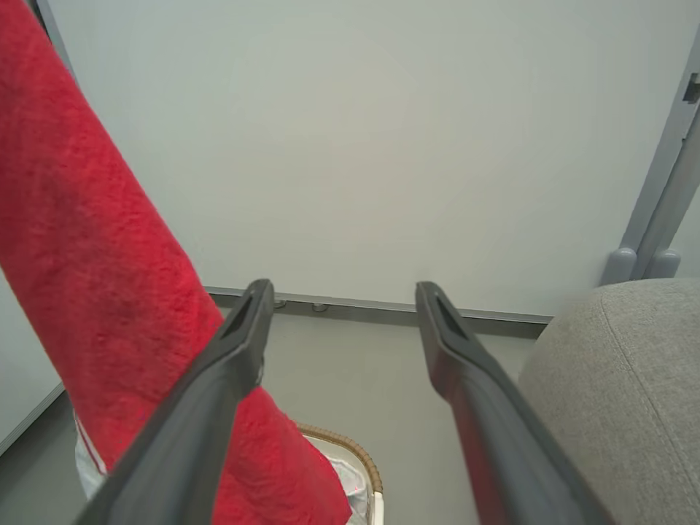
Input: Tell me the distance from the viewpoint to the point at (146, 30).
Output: 21in
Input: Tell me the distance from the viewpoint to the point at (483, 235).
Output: 25in
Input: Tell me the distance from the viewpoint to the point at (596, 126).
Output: 20in
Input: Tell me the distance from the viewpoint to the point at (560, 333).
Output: 15in
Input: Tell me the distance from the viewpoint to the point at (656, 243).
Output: 23in
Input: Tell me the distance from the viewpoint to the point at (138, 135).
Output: 25in
